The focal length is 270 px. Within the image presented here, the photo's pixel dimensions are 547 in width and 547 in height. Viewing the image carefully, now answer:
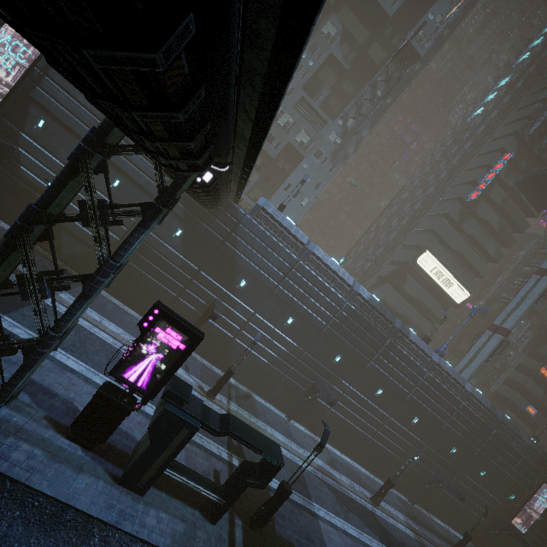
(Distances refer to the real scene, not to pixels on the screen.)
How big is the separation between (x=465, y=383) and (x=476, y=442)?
695cm

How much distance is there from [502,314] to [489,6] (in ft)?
240

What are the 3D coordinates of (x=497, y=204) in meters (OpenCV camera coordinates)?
(32.74, -10.08, 40.06)

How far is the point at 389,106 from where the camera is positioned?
37.4 metres

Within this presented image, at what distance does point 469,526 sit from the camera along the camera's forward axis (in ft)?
106

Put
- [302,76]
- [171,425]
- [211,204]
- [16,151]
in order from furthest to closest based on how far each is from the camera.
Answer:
1. [302,76]
2. [16,151]
3. [211,204]
4. [171,425]

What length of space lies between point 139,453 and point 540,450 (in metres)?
46.4

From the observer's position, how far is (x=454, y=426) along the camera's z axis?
29.5 meters

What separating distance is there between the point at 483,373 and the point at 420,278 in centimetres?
1937

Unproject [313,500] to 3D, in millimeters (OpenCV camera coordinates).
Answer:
(2579, 14727, 17750)

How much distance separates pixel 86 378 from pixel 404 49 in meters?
47.5

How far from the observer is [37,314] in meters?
8.70

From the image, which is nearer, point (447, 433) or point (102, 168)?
point (102, 168)

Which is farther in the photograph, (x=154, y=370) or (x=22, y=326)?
(x=22, y=326)

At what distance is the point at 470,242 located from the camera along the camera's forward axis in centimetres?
4122

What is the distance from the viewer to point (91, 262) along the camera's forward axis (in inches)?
836

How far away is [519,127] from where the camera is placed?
1505 inches

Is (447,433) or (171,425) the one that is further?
(447,433)

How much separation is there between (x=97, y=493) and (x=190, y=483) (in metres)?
3.33

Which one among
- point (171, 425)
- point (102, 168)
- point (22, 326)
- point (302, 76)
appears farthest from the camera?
point (302, 76)

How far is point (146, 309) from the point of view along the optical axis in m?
22.5

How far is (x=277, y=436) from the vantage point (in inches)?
846

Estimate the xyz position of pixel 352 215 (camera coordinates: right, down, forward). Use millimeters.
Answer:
(18735, -13671, 64812)
